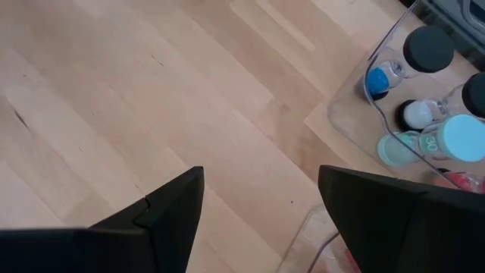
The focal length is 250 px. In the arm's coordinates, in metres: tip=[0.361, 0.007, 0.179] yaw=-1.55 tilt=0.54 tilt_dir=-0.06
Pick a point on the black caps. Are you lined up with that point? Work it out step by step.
Black caps: pixel (429, 48)
Where the gripper would land: (243, 178)
Error right in the image ≈ 0.174 m
Error up in the image ≈ 0.122 m
Image right, in the arm's axes = (cos(yaw), sin(yaw)) = (cos(-1.55), sin(-1.55)) = (0.021, -1.000)
Image up, in the arm's axes = (-sin(yaw), cos(yaw)) = (1.000, 0.021)
Move = error right × image right + error up × image up = 0.174 × (0.021, -1.000) + 0.122 × (1.000, 0.021) = (0.126, -0.171) m
Goal = tip + move = (0.361, 0.007) + (0.126, -0.171) = (0.487, -0.164) m
Distance to move = √(0.126² + (-0.171)²) = 0.212 m
Lined up (within 0.02 m)? 0.212 ≥ 0.02, so no
